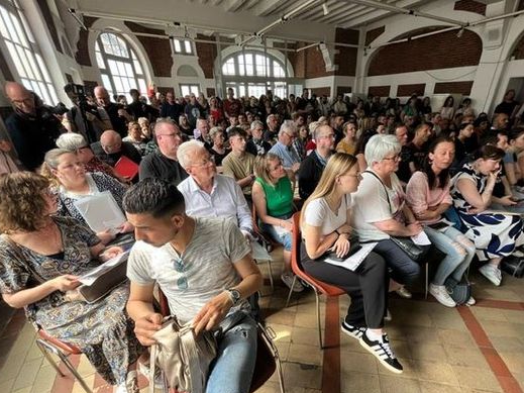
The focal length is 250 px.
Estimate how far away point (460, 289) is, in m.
2.17
